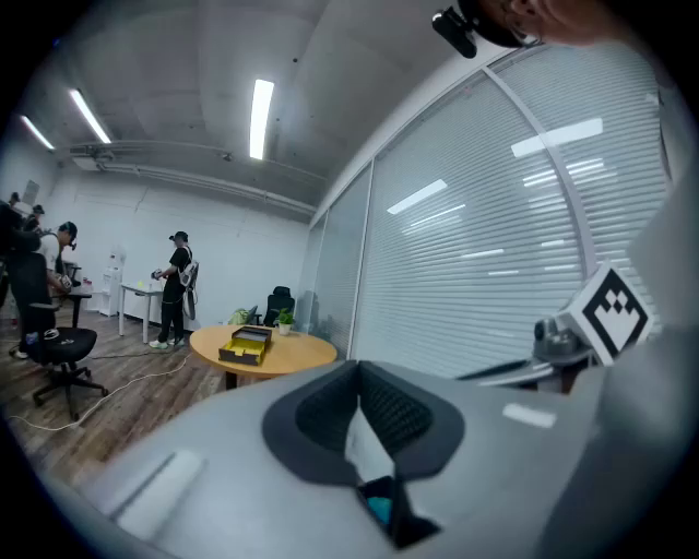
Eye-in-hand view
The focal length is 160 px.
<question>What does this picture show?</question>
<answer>It shows a gripper's view over a grey surface in an office-like room, with tables, chairs and people working in the background.</answer>
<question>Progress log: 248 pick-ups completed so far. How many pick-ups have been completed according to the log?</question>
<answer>248 pick-ups</answer>
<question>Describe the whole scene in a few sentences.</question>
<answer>A wide fisheye view shows an indoor workspace with white walls, a wood-look floor and a long glass partition with blinds. Dark gripper fingers are in front over a grey surface, with a round wooden table holding an open tray and a plant beyond it. People wearing headgear stand near white tables in the background on the left.</answer>
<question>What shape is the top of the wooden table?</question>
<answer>Round</answer>
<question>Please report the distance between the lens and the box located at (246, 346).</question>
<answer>81.2cm</answer>
